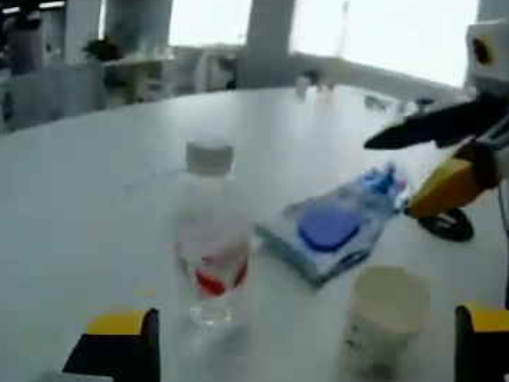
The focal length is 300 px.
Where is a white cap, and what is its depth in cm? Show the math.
Location: (210, 155)
Edges: (210, 139), (210, 175)
Size in the image = 175 - 139 = 36 px
Actual size ≈ 2.3 cm
Distance from the camera = focal length · actual size / size in the image = 300 · 2.3 / 36 = 19.2 cm
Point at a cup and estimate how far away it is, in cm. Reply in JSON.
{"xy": [389, 301], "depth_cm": 21.2}
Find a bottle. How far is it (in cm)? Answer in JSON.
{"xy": [210, 223], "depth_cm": 19.4}
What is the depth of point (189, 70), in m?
2.974
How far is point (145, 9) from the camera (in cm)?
408.6
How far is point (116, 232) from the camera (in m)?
0.352
